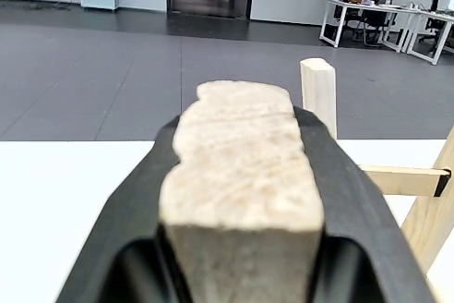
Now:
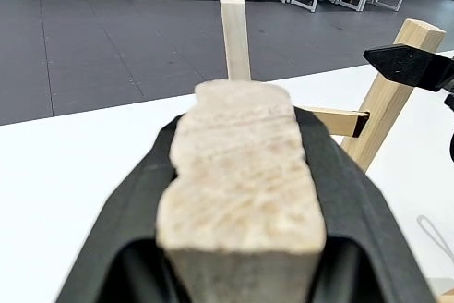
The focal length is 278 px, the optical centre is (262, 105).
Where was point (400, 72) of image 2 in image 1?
moved
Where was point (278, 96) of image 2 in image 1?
moved
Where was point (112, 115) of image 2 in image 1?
hidden
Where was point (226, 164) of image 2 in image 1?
moved
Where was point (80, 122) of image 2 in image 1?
hidden
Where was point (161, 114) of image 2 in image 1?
hidden
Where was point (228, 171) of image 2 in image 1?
moved
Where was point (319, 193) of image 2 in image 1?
on the gripper
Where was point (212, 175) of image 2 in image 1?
moved
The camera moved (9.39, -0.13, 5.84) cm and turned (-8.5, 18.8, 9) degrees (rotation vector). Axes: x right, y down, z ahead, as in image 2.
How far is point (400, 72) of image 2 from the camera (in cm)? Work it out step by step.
Match in image 1: it moved, so can't triangulate
Depth by eye ≈ 22.1 cm
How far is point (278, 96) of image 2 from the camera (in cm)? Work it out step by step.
Match in image 1: it moved, so can't triangulate
Depth by eye ≈ 8.1 cm
